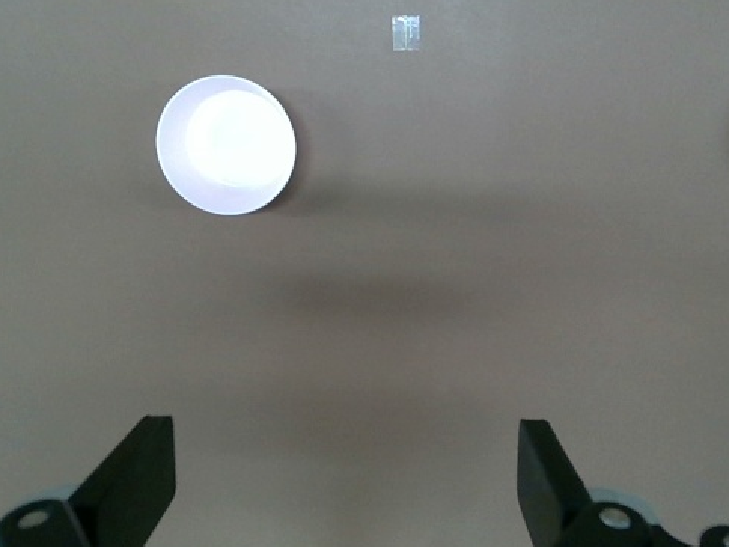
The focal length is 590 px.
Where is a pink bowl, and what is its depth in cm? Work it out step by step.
Pixel: (226, 145)
Edges: (175, 94), (277, 196)
Size in pixels = √((277 - 175)² + (196 - 94)²) = 144 px
Physical size ≈ 12.8 cm
Depth = focal length × physical size / size in pixels = 590 × 12.8 / 144 = 52.4 cm
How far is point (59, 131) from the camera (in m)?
0.544
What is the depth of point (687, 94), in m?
0.531
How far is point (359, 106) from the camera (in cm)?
53.7
